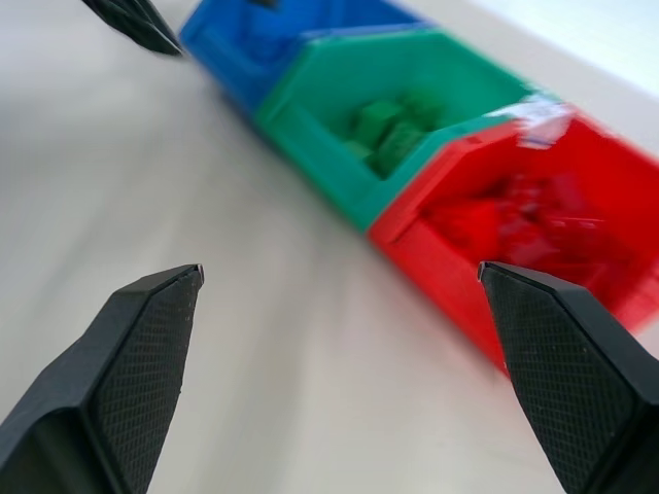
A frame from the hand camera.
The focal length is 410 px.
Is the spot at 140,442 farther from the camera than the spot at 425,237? no
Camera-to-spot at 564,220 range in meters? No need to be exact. 0.24 m
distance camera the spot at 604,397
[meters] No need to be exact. 0.06 m
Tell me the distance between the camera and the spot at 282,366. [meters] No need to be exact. 0.20 m
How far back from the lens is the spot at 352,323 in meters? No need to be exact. 0.22 m
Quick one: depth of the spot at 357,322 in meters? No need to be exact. 0.22 m
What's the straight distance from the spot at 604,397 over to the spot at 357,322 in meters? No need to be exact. 0.17 m
